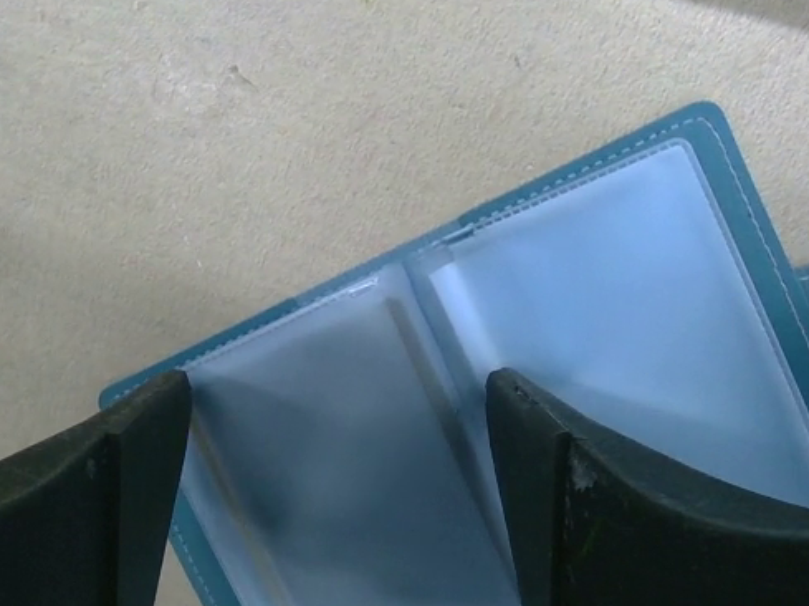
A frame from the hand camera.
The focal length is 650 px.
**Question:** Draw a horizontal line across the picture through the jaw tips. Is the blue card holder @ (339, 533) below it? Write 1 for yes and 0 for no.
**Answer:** 1

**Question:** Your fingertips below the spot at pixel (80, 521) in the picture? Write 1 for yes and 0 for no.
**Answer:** 0

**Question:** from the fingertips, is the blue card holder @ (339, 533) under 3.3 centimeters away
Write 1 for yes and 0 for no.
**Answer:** 0

